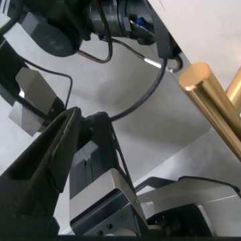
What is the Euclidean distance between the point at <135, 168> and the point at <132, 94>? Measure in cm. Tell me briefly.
43.4 centimeters or so.

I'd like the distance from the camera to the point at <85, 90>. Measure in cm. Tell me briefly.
73.4 centimeters or so.

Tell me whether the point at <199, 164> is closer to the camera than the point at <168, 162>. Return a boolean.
True

